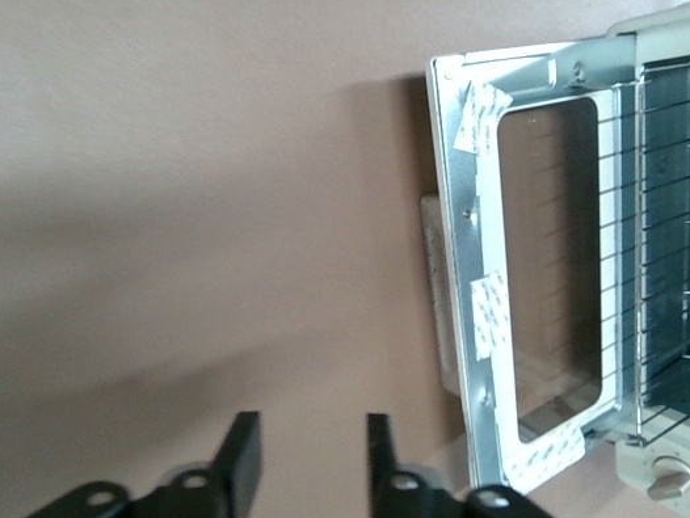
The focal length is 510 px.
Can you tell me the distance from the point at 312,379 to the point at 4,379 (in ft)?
0.484

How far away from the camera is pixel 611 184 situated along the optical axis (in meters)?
0.341

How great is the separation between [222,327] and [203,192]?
0.068 m

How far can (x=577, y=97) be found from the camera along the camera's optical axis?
1.002ft

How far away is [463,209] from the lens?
276 millimetres

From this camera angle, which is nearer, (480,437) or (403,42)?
(403,42)

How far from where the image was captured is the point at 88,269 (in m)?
0.222

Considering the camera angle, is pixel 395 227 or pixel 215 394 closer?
pixel 215 394

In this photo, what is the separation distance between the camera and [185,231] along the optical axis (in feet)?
0.789

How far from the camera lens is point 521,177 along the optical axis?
1.152 feet

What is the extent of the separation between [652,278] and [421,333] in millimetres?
194

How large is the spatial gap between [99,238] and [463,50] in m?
0.233

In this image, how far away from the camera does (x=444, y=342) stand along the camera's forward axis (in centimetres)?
33.3

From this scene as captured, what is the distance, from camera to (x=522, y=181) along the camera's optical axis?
0.353 m

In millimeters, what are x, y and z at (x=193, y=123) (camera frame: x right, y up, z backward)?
(-70, 63, -235)

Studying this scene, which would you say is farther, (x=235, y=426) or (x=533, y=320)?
(x=533, y=320)

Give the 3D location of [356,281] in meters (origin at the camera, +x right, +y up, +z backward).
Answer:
(0.007, -0.013, -0.294)
